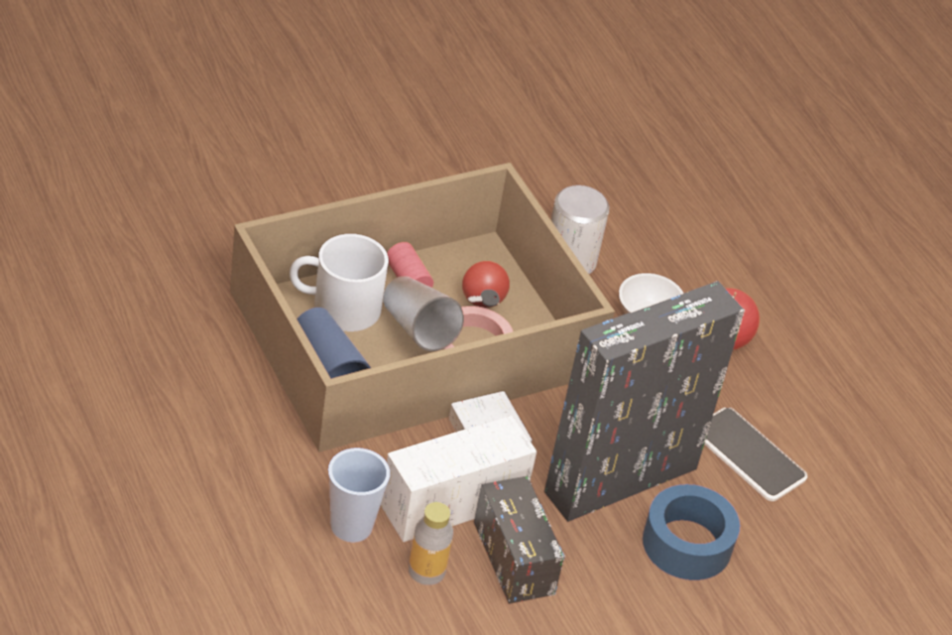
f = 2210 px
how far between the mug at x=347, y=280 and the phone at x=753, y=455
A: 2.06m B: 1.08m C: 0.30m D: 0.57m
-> D
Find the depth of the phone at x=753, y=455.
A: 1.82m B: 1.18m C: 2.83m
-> C
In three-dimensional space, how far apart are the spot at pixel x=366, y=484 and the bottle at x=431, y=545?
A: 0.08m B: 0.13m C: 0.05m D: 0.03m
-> B
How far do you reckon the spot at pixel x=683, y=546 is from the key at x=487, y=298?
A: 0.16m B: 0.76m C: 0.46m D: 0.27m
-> C
